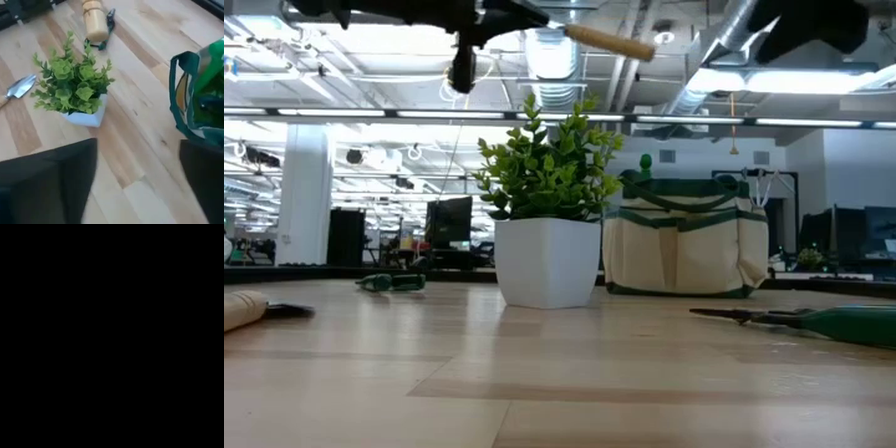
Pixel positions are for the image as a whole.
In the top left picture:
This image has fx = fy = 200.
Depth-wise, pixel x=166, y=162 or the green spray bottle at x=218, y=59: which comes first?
the green spray bottle at x=218, y=59
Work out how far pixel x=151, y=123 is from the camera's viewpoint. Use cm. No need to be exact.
37 centimeters
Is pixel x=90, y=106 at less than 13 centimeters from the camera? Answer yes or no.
no
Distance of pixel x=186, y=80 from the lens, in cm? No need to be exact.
25 centimeters
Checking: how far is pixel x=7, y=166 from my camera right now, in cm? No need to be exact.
6 centimeters
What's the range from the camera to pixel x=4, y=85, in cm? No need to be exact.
48 centimeters
